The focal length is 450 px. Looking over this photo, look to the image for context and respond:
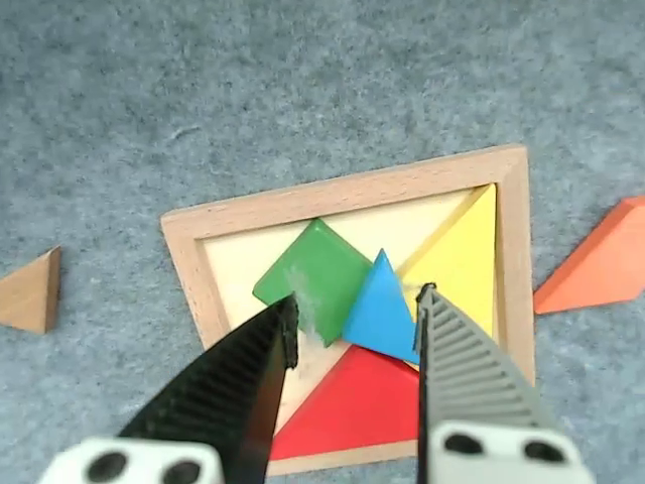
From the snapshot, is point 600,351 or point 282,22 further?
point 600,351

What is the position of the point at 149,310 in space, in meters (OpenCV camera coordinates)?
(-0.066, 0.026, 0.175)

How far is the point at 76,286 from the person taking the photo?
17.2 centimetres

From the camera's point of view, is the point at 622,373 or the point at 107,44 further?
the point at 622,373

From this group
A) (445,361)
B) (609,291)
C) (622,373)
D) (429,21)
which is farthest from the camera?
(622,373)

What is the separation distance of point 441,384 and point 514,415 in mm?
14

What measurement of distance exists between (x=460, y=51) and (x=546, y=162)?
0.047 metres

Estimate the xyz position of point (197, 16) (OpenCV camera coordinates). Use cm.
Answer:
(-3.8, -6.8, 13.8)

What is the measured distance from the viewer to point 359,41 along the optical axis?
0.460 ft

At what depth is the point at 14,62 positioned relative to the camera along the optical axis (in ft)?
0.470

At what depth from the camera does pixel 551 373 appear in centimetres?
18.4

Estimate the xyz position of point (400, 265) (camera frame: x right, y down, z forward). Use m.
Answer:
(0.028, 0.008, 0.164)

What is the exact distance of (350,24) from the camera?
5.46 inches

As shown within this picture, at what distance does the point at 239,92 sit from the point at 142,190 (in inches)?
1.88

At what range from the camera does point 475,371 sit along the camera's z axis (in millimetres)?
92

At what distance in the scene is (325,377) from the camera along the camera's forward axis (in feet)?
0.593

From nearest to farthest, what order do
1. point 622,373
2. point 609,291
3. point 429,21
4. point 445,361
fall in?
point 445,361, point 429,21, point 609,291, point 622,373

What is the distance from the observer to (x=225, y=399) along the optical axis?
0.296ft

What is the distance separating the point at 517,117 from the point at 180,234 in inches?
4.61

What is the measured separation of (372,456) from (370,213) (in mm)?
104

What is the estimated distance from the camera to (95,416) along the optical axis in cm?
19.2

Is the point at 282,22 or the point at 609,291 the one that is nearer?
the point at 282,22

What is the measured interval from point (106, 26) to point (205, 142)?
0.044m
